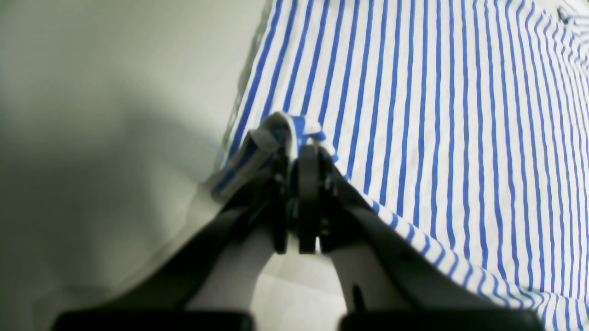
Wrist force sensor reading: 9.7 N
Prompt: The spot at pixel (86, 154) is how far from the camera?
Response: ~0.180 m

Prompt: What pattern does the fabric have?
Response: It has blue stripes on a white background.

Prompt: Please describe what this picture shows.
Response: A dark gripper is at a piece of fabric lying on a pale surface, with part of the fabric bunched up at the gripper's tip.

Prompt: For this image, determine the depth of the spot at pixel (140, 141).
Response: ~0.189 m

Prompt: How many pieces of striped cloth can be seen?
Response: One

Prompt: Is the point located at (436, 114) more distant from the camera than 0.4 m?
Response: no

Prompt: Measure the straight-line distance from the spot at pixel (447, 43) to the spot at pixel (449, 117).
Response: ~0.094 m

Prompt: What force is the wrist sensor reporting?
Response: 9.7 N

